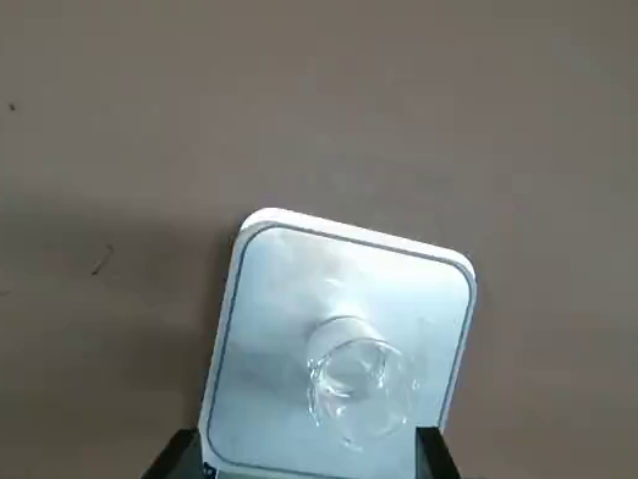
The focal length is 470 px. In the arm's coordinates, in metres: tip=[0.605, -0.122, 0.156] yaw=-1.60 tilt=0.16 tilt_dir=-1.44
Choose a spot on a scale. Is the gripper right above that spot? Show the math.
Scale: at (342, 329)
Spot straight below the gripper: (292, 353)
Gap right in the picture ≈ 0.029 m
Gap up in the picture ≈ 0.013 m
Picture right, in the arm's axes = (cos(yaw), sin(yaw)) = (cos(-1.60), sin(-1.60)) = (-0.029, -1.000)
Picture up, in the arm's axes = (-sin(yaw), cos(yaw)) = (1.000, -0.029)
Move = gap right × picture right + gap up × picture up = 0.029 × (-0.029, -1.000) + 0.013 × (1.000, -0.029) = (0.012, -0.029) m
New position = tip + move = (0.605, -0.122) + (0.012, -0.029) = (0.617, -0.151) m
Distance to move = √(0.012² + (-0.029)²) = 0.031 m
Lined up (within 0.02 m)? 0.031 ≥ 0.02, so no
